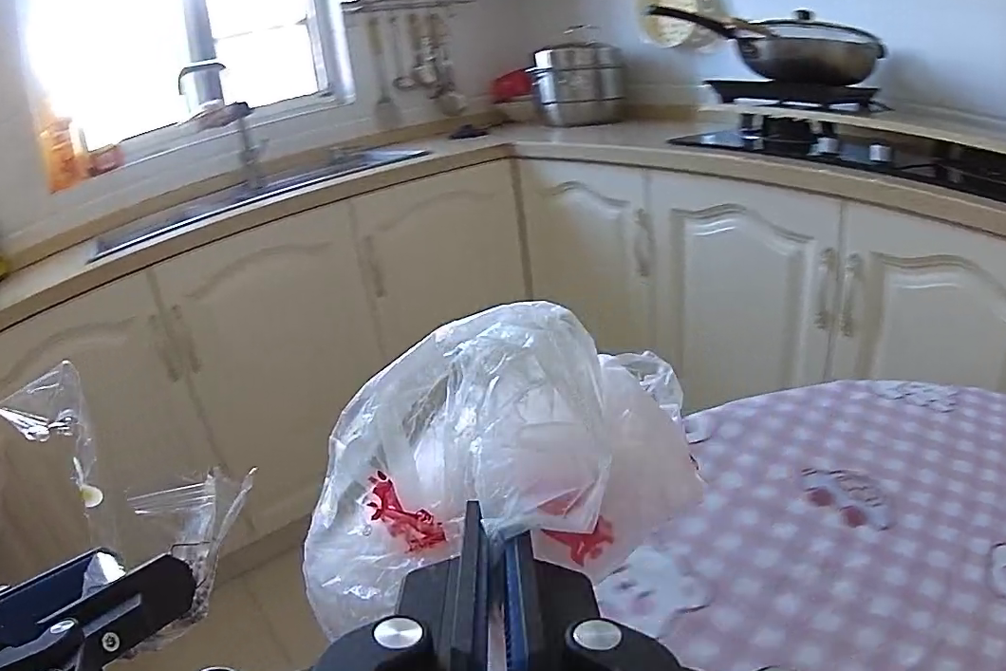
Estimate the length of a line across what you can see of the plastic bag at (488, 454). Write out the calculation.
Actual span ≈ 9.5 cm
Edge pixels: (321, 492), (668, 415)
Apparent span = √((668 − 321)² + (492 − 415)²) = 355 px
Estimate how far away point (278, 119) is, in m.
1.53
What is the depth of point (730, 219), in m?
0.97
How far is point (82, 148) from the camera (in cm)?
122.1
